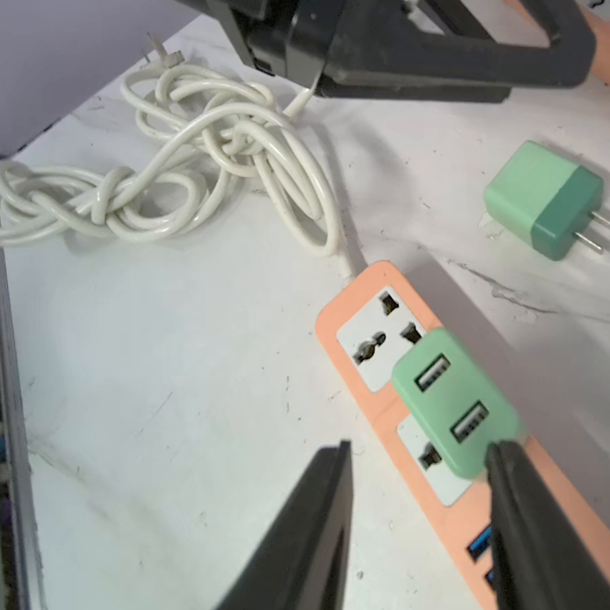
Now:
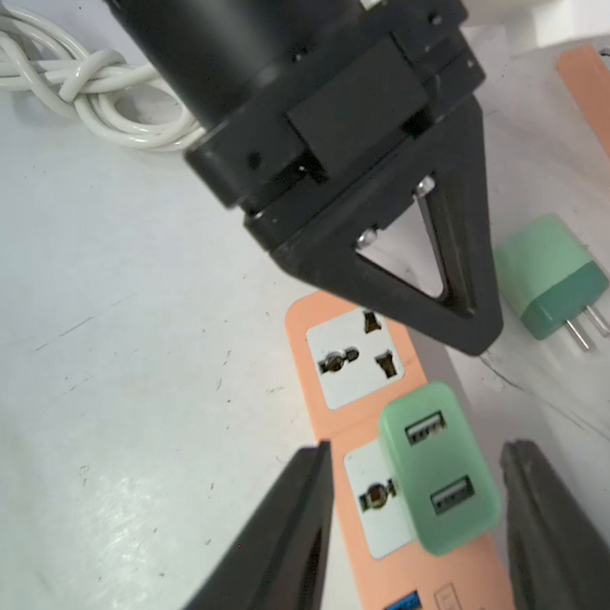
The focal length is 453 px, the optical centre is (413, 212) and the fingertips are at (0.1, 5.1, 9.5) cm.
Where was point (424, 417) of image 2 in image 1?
[429, 364]
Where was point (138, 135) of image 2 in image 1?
[162, 226]
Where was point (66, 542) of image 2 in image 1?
[206, 578]
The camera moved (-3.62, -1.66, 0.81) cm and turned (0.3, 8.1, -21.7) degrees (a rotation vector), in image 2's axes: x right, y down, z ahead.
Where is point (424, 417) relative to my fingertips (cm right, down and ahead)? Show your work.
Same point in image 1: (429, 364)
Lens distortion: small
With the camera's turn undone = (429, 364) rotated by (-0.3, -8.1, 21.7) degrees = (307, 352)
Parallax in x = 307 - 424 = -117 px
Pixels from centre = 307 - 413 = -106 px
Depth = (focal length · move right - pixels from centre · move ahead) / parallax = (453 · (-3.62) - (-106) · 0.81) / (-117) = (-1639.86 - (-85.86)) / (-117) = -1554 / (-117) = 13.3 cm
Right of the camera ≈ 0.3 cm
Down from the camera ≈ 5.6 cm
From the fingertips = (right, down, depth) - fingertips = (0.3, 5.6, 13.3) - (0.1, 5.1, 9.5) = (0.2, 0.5, 3.8) cm
If I closed now, would that point be between the fingertips? no
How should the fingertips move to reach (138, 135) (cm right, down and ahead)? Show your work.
Same point in image 1: (162, 226)
Lens distortion: small
With the camera's turn undone = (162, 226) rotated by (-0.3, -8.1, 21.7) degrees = (86, 114)
Parallax in x = 86 - 138 = -52 px
Pixels from centre = 86 - 413 = -327 px
Depth = (focal length · move right - pixels from centre · move ahead) / parallax = (453 · (-3.62) - (-327) · 0.81) / (-52) = (-1639.86 - (-264.87)) / (-52) = -1374.99 / (-52) = 26.4 cm
Right of the camera ≈ -16.0 cm
Down from the camera ≈ -4.2 cm
From the fingertips = (right, down, depth) - fingertips = (-16.0, -4.2, 26.4) - (0.1, 5.1, 9.5) = (-16.1, -9.3, 16.9) cm
If I closed now, would that point be between the fingertips? no
